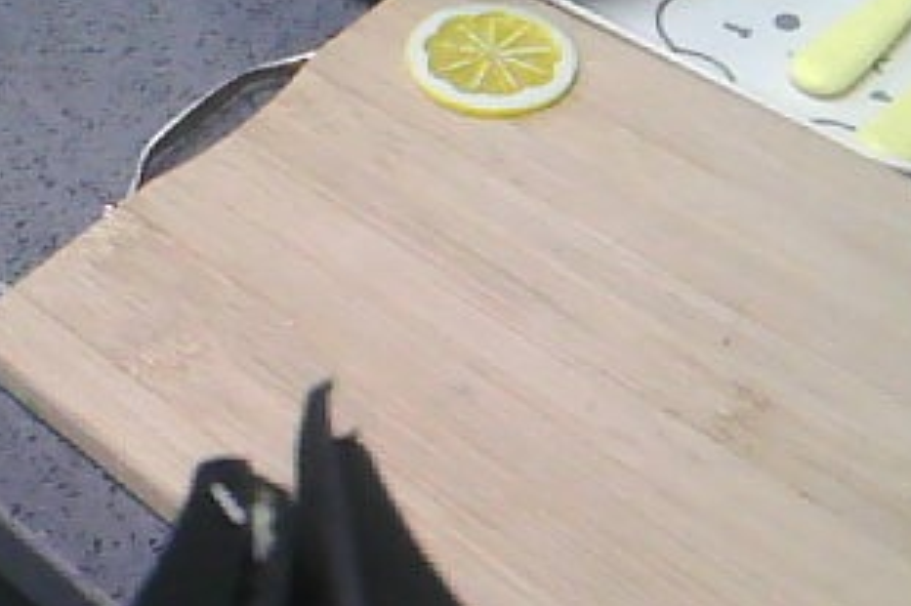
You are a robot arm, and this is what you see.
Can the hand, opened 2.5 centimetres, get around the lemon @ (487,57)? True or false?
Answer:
False.
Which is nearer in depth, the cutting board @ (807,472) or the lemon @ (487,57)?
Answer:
The cutting board.
